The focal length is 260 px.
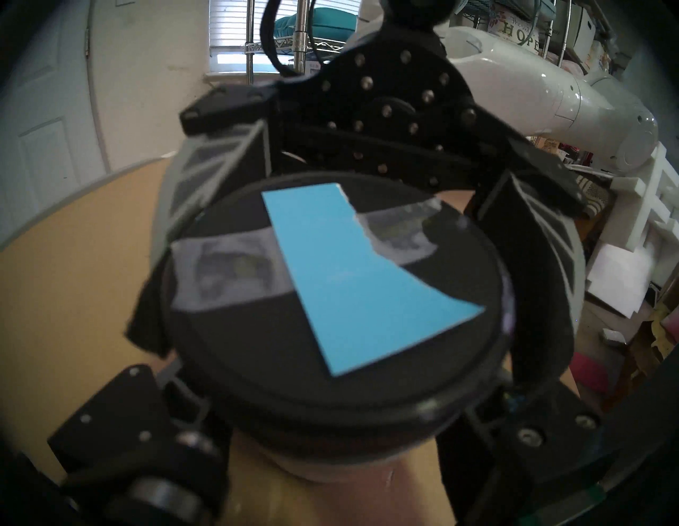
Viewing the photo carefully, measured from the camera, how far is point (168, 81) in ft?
2.430

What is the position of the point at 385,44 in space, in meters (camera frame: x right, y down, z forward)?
(0.020, -0.092, 0.097)

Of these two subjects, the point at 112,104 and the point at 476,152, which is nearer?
the point at 476,152

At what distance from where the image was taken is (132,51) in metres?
0.616

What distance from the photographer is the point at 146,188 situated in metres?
0.265

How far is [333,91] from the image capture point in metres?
0.112

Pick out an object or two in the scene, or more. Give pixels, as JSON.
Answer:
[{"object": "light-blue tape strip", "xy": [352, 272]}]

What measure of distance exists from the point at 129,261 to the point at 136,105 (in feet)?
3.089

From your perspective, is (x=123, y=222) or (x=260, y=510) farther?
(x=123, y=222)

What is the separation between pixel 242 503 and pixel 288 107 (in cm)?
16.6

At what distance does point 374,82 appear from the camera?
0.107 m

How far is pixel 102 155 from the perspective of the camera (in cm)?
76.6

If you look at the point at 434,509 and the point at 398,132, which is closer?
the point at 434,509

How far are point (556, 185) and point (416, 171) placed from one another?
62 mm

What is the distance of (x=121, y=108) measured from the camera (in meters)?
0.708

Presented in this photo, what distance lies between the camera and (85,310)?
130 mm

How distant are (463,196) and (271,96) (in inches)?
12.72

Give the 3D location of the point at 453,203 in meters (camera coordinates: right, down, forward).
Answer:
(0.150, -0.077, 0.328)
